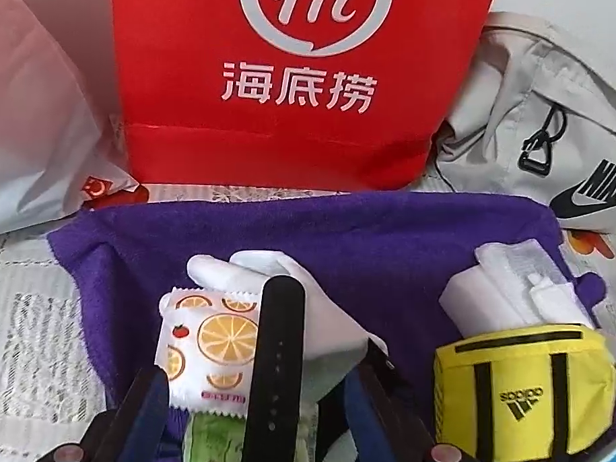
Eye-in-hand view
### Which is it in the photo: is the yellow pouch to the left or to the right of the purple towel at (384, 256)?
right

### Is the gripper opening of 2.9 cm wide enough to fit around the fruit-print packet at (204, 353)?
No

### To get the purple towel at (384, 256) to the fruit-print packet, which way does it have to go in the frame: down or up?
down

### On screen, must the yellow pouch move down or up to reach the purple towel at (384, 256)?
up

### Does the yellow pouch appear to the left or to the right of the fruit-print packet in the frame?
right

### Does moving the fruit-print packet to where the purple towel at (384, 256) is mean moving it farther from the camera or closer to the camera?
farther

